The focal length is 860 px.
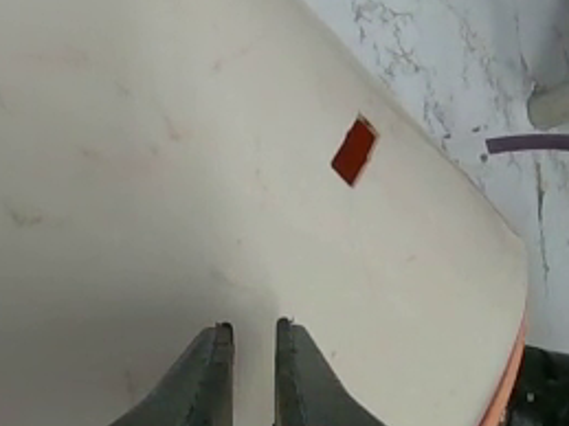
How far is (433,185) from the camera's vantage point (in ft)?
0.64

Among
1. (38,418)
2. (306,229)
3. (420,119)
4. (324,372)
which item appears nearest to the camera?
(324,372)

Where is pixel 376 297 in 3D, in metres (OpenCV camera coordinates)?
(0.019, 0.017, 0.175)

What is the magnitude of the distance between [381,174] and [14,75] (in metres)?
0.08

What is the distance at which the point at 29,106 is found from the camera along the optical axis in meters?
0.14

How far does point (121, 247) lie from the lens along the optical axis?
5.83 inches

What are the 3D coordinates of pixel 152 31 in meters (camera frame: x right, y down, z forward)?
(-0.024, -0.033, 0.158)

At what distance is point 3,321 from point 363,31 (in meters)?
0.38

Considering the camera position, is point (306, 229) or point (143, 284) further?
point (306, 229)

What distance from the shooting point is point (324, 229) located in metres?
0.17

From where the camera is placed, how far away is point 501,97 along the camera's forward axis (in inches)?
20.95

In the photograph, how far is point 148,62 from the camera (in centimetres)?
15.5

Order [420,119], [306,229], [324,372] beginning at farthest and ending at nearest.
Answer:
[420,119], [306,229], [324,372]

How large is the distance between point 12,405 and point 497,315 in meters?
0.10

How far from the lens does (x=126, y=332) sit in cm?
15.0

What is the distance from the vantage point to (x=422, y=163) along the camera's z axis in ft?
0.64

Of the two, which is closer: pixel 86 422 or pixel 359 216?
pixel 86 422

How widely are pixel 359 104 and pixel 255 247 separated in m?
0.04

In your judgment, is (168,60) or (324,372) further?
(168,60)

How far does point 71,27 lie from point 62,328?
2.04 inches

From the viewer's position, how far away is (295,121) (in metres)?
0.17

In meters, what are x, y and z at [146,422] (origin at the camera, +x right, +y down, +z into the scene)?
(-0.016, 0.025, 0.100)

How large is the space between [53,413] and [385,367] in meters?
0.07
